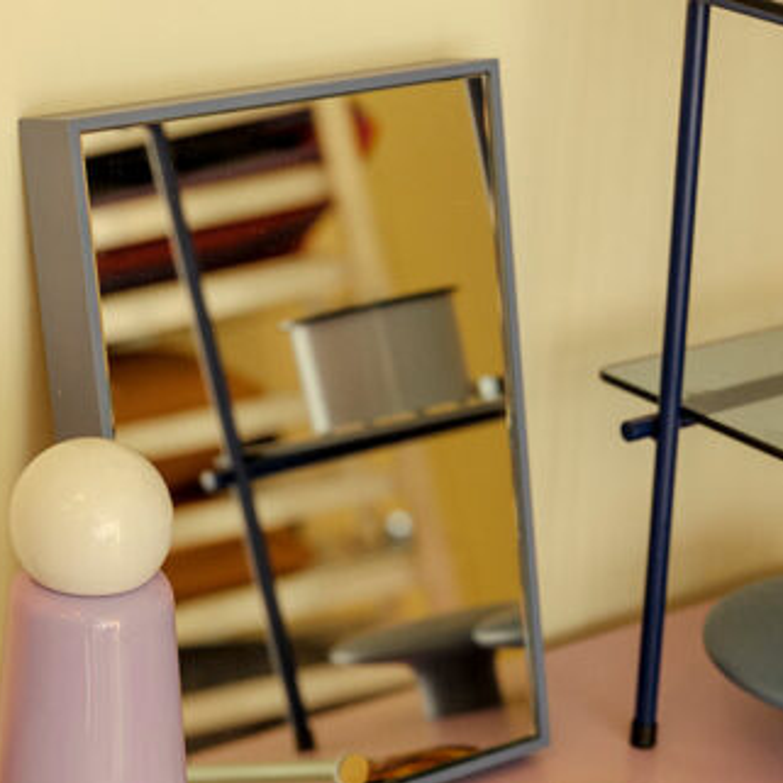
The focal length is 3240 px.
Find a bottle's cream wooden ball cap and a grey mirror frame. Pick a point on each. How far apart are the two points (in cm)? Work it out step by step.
Bottle's cream wooden ball cap: at (91, 518), depth ≈ 104.0 cm
Grey mirror frame: at (93, 381), depth ≈ 115.2 cm
Gap in the image plane ≈ 5.6 cm
Depth gap = 115.2 - 104.0 = 11.2 cm
Total distance = √(gap in the image plane² + depth gap²) = √(5.6² + 11.2²) = 12.5 cm
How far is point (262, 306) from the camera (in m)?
1.187
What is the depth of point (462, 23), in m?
1.246
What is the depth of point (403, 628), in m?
1.249
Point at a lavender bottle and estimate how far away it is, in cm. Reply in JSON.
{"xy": [91, 747], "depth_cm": 106.7}
